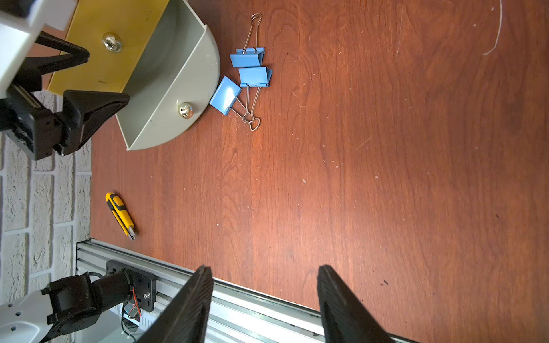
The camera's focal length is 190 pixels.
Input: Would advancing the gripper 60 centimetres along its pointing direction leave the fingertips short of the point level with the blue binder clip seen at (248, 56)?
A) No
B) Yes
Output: A
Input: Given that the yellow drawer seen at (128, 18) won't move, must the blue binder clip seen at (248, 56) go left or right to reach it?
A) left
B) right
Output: A
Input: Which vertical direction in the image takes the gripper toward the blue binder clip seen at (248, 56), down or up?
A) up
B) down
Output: A
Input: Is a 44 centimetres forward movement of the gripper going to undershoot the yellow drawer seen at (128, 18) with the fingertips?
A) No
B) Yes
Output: A
